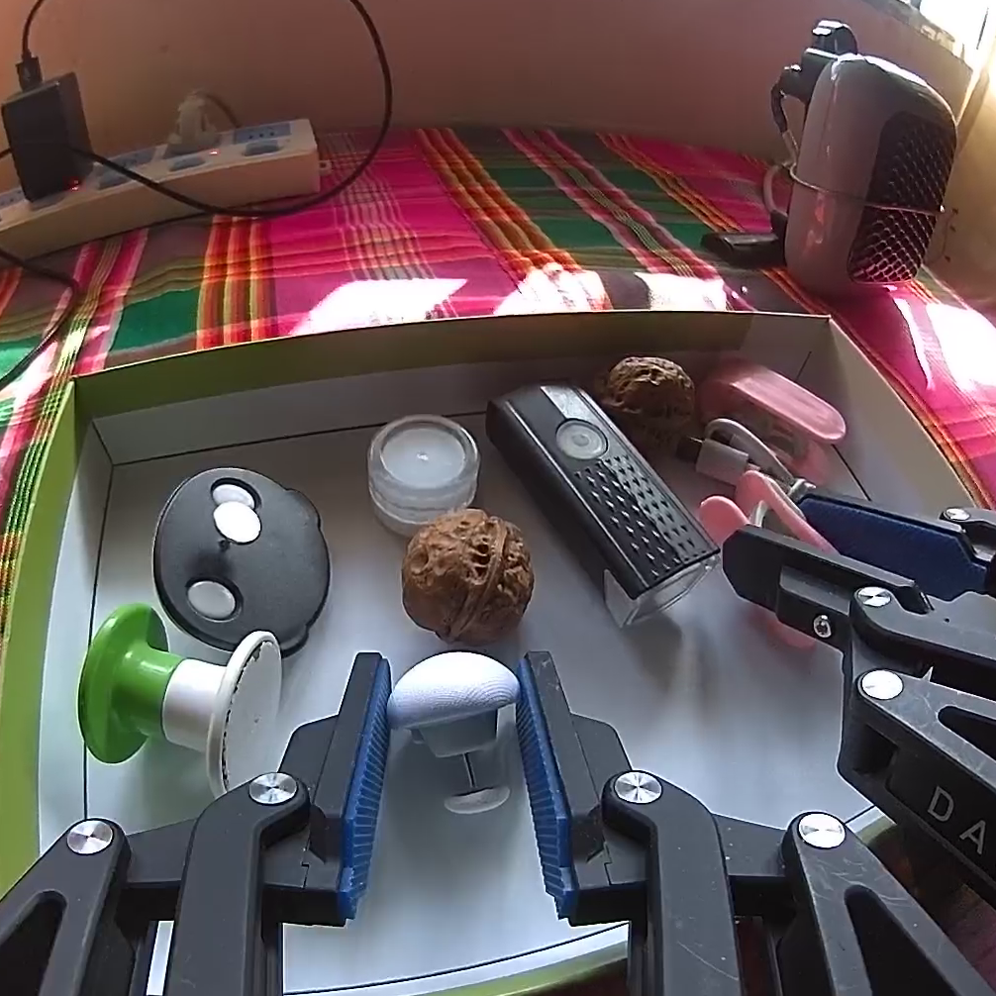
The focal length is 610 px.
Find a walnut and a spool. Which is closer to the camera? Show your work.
Walnut: pixel (463, 569), depth ≈ 12.1 cm
Spool: pixel (140, 690), depth ≈ 9.7 cm
Comparison: 9.7 < 12.1
Answer: spool
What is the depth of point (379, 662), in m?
0.115
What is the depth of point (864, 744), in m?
0.076
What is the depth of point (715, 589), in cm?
14.8
